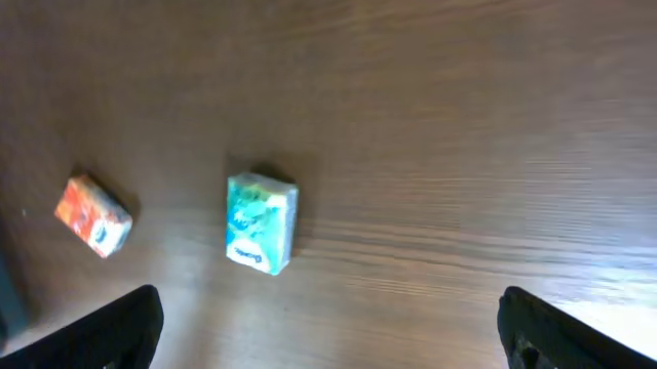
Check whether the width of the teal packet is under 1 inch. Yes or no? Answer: No.
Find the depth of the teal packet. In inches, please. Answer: 9.9 inches.
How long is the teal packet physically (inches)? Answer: 3.0 inches.
